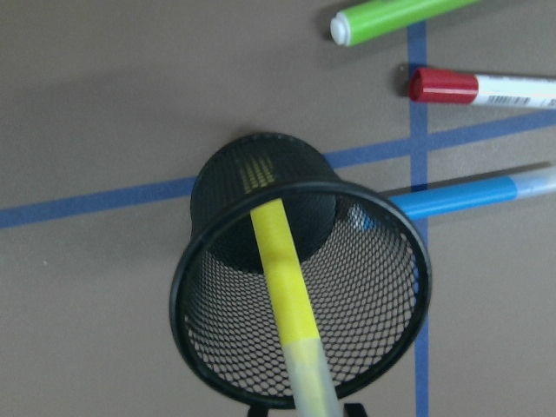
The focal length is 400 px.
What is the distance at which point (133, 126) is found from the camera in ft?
0.65

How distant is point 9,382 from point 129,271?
102 mm

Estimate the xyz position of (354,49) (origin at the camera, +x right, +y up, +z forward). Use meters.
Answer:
(0.038, 0.080, 0.201)

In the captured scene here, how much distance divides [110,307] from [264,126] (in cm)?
13.4

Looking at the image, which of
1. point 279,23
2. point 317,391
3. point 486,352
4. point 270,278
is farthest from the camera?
point 486,352

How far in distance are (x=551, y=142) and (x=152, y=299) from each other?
25.0 cm

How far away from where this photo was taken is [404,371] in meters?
0.28

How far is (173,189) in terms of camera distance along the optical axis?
211 mm

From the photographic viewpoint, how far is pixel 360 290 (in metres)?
0.20

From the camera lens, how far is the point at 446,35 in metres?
0.20

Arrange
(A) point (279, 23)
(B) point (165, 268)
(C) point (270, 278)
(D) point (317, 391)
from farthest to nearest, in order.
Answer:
1. (B) point (165, 268)
2. (A) point (279, 23)
3. (C) point (270, 278)
4. (D) point (317, 391)

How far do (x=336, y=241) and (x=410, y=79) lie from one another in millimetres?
94

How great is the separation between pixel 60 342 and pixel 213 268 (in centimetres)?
10.3

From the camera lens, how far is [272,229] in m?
0.17

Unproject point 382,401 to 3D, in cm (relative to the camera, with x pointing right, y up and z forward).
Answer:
(7.5, -13.8, 28.9)

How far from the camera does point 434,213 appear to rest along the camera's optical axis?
0.23m

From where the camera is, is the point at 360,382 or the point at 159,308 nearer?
the point at 360,382

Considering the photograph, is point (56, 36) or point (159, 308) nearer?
point (56, 36)

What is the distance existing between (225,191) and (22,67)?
0.11 m

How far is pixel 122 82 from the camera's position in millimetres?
189

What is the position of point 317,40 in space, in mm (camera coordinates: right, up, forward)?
(19, 83, 196)

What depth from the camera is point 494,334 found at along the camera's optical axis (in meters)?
0.28

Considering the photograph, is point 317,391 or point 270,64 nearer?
point 317,391
